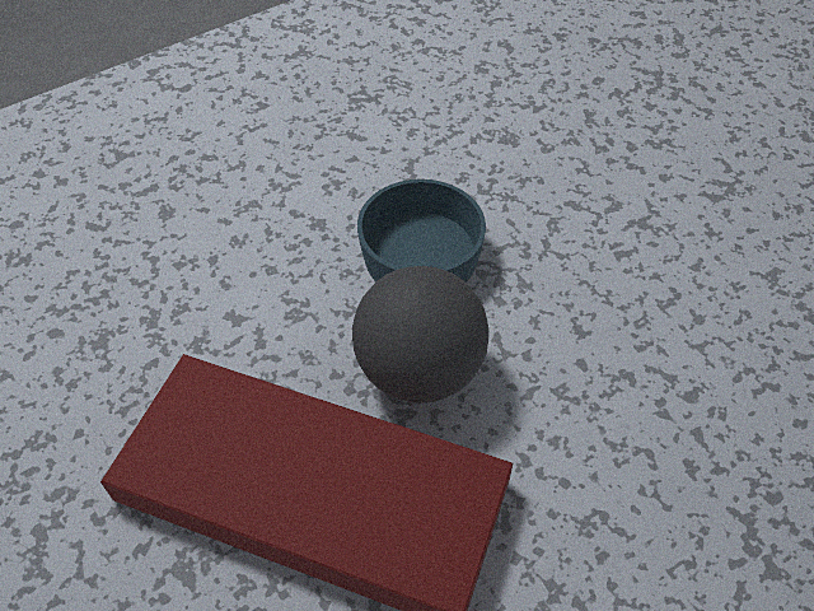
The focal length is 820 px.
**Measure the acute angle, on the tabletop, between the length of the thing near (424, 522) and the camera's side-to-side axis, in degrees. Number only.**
20

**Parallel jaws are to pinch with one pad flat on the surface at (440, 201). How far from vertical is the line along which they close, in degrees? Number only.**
83

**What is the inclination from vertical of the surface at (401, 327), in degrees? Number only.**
55

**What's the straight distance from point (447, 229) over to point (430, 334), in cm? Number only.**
12.9

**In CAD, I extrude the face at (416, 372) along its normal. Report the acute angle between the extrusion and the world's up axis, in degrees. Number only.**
67

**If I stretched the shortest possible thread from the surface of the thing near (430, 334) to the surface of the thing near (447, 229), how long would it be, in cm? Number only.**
1.1

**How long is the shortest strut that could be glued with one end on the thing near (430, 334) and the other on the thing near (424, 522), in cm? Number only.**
1.3

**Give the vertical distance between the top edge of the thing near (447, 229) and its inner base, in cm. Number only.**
2.2

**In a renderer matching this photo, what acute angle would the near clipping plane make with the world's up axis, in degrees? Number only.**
53

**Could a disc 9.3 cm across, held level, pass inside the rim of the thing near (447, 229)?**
no

